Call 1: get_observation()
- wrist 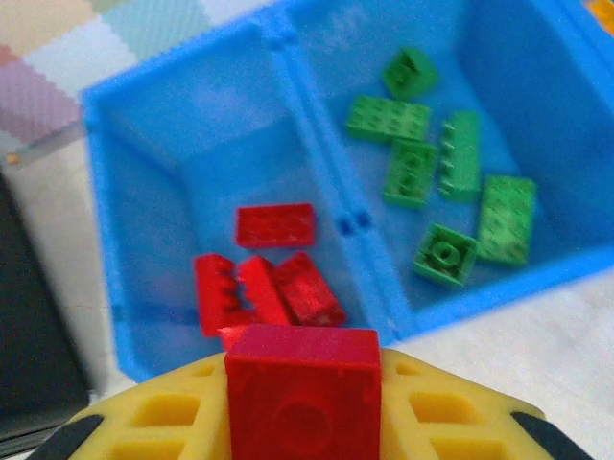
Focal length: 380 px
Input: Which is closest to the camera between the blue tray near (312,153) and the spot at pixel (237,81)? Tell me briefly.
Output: Closer: the blue tray near (312,153)
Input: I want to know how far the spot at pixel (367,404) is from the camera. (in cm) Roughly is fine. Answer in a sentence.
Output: Its depth is about 7 cm.
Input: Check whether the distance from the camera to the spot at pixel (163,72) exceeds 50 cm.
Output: No.
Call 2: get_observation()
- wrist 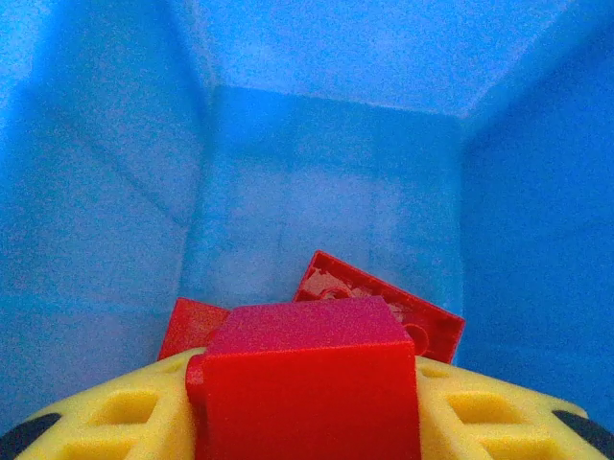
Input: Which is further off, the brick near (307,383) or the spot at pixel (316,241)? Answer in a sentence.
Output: The spot at pixel (316,241), it's more distant.
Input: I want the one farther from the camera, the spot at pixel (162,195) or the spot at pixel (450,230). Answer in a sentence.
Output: It's the spot at pixel (450,230).
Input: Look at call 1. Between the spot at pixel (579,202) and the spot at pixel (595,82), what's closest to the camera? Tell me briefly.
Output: Should be the spot at pixel (595,82).
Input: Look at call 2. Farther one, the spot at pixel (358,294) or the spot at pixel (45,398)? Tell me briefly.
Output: Probably the spot at pixel (358,294).
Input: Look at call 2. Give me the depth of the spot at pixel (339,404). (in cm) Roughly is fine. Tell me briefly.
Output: 7 cm, roughly.
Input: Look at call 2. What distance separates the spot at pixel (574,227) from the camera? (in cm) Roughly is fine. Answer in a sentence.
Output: The camera is 11 cm from the spot at pixel (574,227).
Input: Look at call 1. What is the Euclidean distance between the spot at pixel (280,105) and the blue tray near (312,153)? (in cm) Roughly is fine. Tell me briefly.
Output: Around 14 cm, point to point.
